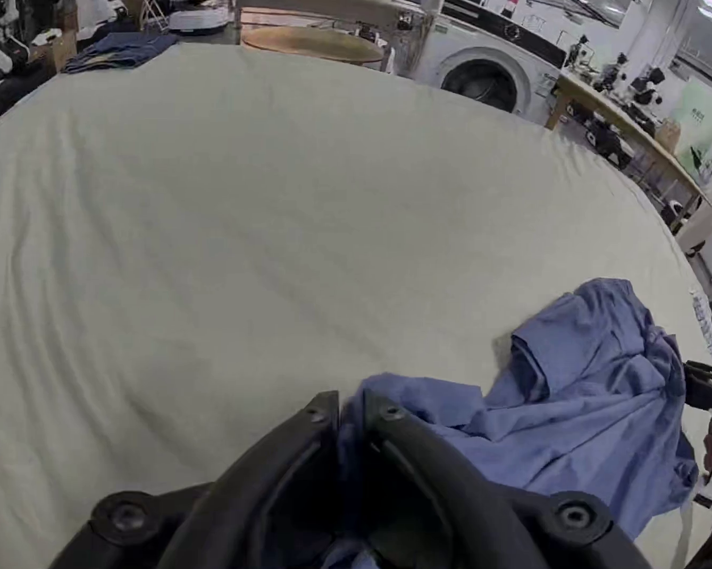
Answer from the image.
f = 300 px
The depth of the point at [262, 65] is 0.534 metres.
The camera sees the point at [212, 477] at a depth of 0.158 metres.
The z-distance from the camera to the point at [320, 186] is 0.331 metres.
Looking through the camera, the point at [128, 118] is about 0.328 metres away.
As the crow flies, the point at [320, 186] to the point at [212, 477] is 0.300 metres.
